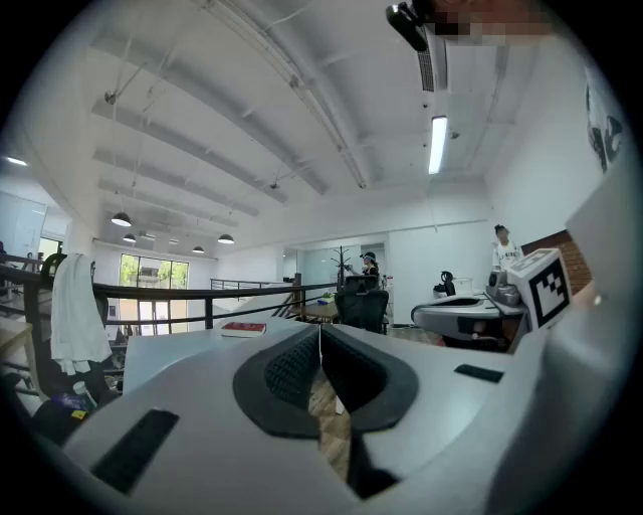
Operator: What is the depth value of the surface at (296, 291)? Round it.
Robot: Around 215cm.
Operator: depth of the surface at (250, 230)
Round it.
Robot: Around 571cm.
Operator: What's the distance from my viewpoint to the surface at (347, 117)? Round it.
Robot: Around 195cm.
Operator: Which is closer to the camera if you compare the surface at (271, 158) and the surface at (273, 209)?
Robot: The surface at (271, 158).
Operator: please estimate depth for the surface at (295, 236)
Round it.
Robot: Around 487cm.
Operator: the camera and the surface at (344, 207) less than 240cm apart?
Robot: Nope.
